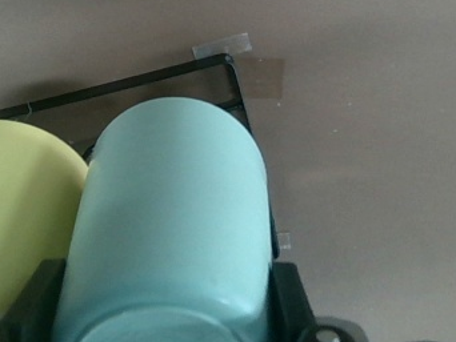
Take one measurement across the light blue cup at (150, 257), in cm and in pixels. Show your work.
Physical size: about 5.5 cm
Edges: (68, 257), (271, 257)
Apparent size = 271 - 68 = 203 px
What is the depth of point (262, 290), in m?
0.129
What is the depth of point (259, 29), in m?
0.268
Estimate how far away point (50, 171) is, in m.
0.186
